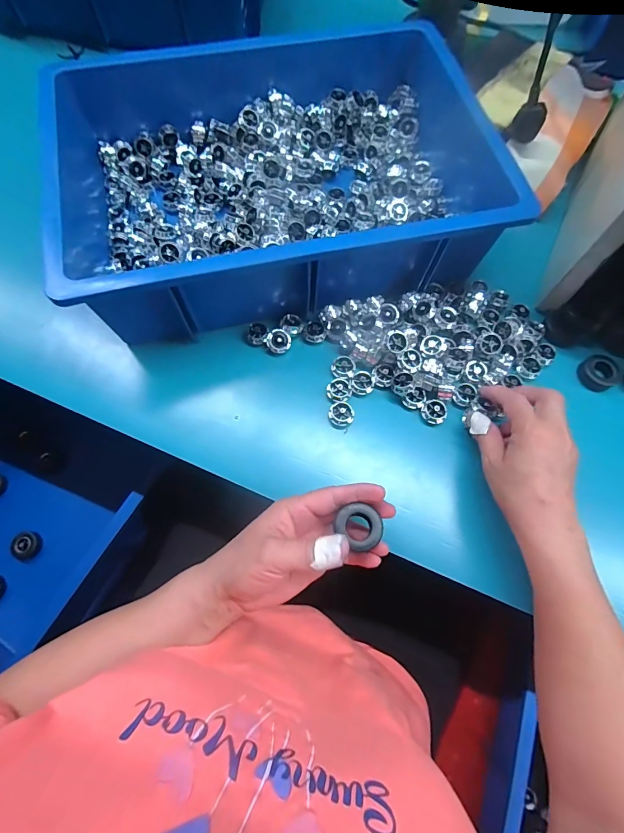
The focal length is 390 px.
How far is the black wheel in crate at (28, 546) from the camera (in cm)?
56.4
